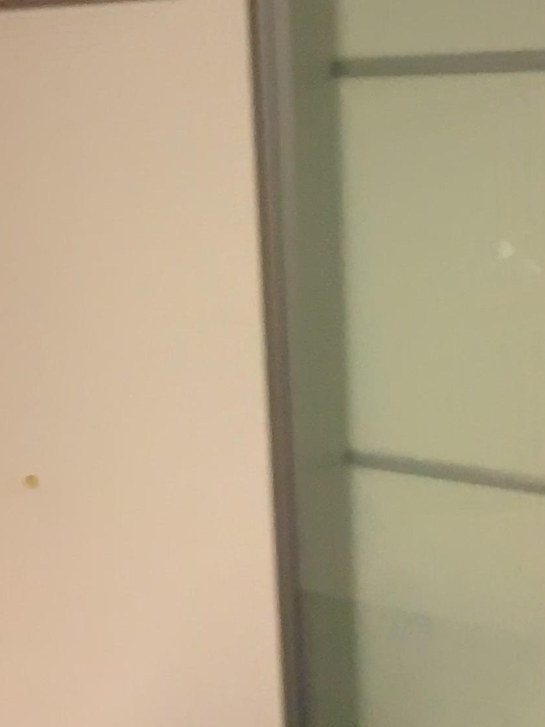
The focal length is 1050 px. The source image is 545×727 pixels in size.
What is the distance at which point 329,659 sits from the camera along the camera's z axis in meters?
0.99

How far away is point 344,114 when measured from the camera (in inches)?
33.7

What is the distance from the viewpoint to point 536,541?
924mm

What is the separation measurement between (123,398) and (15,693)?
37cm

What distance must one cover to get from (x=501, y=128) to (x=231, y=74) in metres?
0.22

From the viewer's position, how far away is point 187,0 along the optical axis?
797 mm

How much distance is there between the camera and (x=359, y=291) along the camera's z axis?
2.87 feet

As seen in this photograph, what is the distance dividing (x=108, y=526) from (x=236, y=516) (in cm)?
14

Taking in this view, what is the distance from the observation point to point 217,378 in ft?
2.90

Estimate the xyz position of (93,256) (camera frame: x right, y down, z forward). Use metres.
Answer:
(-0.15, -0.09, 0.90)

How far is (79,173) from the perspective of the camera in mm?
883

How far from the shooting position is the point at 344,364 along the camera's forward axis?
2.93 feet

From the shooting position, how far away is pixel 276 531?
0.90 meters

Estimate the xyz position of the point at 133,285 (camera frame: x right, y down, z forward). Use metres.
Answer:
(-0.12, -0.07, 0.89)

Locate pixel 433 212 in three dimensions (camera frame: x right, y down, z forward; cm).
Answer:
(13, -13, 87)
